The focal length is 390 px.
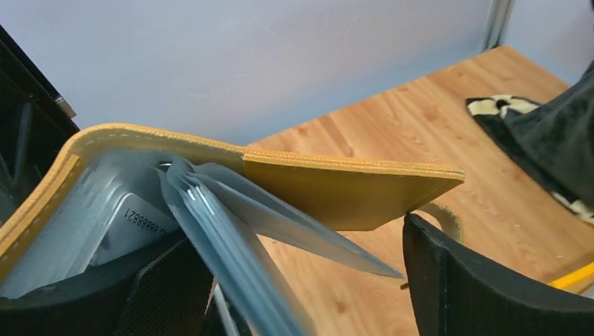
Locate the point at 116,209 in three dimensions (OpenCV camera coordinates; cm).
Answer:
(-4.4, 1.0, 9.9)

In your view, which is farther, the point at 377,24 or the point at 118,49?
the point at 377,24

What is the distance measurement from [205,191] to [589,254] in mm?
579

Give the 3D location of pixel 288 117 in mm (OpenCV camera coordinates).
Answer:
(-14, -97, 751)

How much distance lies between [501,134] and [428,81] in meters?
0.194

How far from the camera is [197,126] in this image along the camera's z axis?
685 millimetres

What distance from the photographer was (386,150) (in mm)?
655

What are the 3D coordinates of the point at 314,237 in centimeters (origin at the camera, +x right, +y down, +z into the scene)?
(0.5, 2.0, 11.2)

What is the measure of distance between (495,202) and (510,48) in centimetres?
41.4

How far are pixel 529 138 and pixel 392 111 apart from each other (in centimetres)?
23.9

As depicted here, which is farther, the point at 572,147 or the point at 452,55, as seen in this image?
the point at 452,55

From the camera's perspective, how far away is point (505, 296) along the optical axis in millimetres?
67

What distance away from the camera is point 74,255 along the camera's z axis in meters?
0.092

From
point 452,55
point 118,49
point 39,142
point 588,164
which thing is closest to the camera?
point 39,142

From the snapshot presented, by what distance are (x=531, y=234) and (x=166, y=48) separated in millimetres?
586

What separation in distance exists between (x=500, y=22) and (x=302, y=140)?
50.5 cm

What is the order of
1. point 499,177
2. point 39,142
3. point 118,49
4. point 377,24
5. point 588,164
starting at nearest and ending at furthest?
point 39,142
point 588,164
point 118,49
point 499,177
point 377,24

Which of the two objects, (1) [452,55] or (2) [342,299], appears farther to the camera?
(1) [452,55]

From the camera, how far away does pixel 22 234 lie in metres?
0.087

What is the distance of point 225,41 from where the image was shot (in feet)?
1.975

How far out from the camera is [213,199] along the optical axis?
0.311 ft

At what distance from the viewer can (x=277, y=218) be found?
0.347 ft

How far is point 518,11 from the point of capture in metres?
0.745
